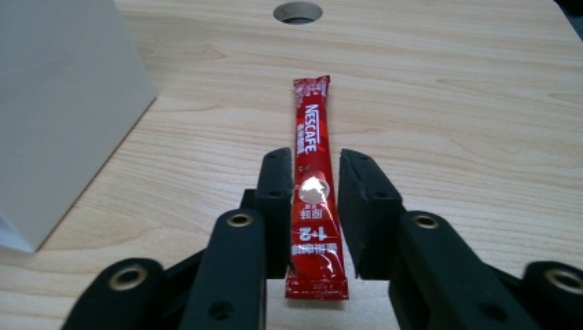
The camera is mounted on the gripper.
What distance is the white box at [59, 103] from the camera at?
It's roughly 5.8 inches from the lens.

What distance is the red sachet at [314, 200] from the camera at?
It's roughly 5.9 inches from the lens.

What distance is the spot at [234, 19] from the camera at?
It's roughly 11.5 inches from the lens.

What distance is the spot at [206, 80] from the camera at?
It's roughly 9.2 inches from the lens.

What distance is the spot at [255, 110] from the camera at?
It's roughly 8.3 inches from the lens.

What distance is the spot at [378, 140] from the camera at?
It's roughly 7.5 inches from the lens.

